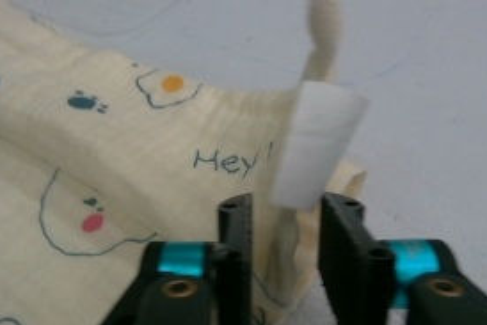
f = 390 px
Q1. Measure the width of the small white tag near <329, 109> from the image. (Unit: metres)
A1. 0.016 metres

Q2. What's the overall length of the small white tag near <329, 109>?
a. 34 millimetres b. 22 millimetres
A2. a. 34 millimetres

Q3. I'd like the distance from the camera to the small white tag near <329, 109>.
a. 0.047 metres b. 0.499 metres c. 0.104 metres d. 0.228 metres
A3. c. 0.104 metres

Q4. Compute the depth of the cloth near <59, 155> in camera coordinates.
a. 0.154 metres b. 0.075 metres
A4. a. 0.154 metres

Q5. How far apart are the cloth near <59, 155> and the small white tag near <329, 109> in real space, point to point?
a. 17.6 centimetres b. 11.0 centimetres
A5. b. 11.0 centimetres

